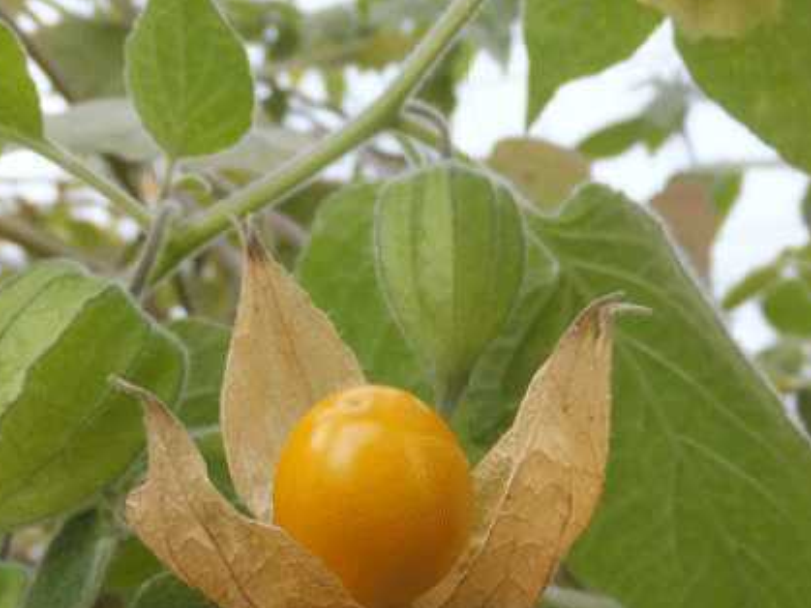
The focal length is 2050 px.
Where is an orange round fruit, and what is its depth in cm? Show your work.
Position in the image: (376, 492)
Endpoints: (335, 394), (417, 597)
Span in the image = √((417 − 335)² + (597 − 394)²) = 219 px
Actual span ≈ 2.0 cm
Distance from the camera = focal length × actual span / span in the image = 2050 × 2.0 / 219 = 18.7 cm
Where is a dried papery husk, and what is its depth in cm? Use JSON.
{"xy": [529, 498], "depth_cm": 18.7}
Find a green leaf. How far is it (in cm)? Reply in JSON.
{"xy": [709, 481], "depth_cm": 25.6}
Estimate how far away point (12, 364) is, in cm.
22.3
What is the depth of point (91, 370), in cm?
22.3
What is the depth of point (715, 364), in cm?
25.4
